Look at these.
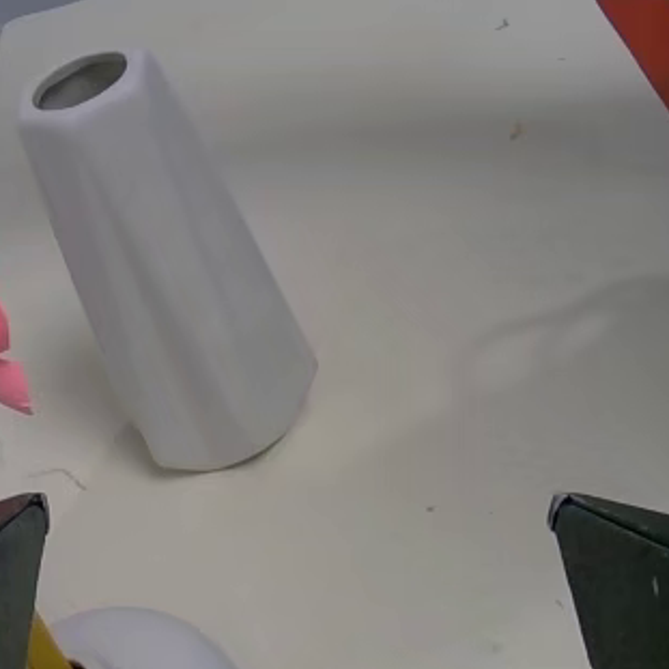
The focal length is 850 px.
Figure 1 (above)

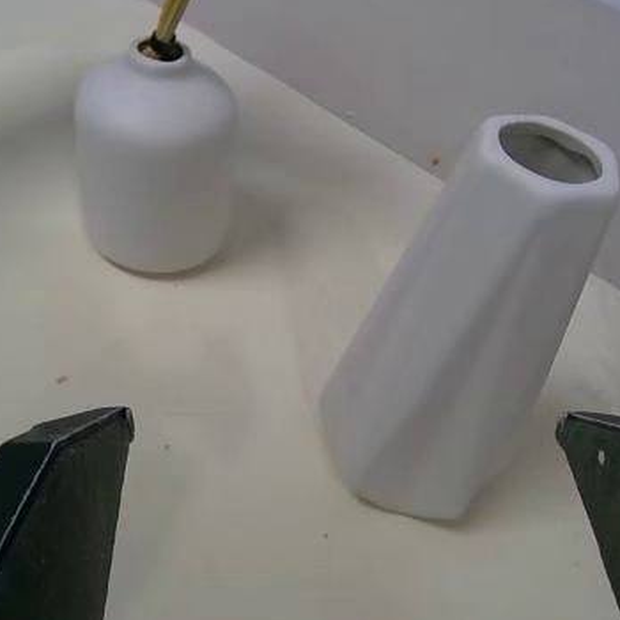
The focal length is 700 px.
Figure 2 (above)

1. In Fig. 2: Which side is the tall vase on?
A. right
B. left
A
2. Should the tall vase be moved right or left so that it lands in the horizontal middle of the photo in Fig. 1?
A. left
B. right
B
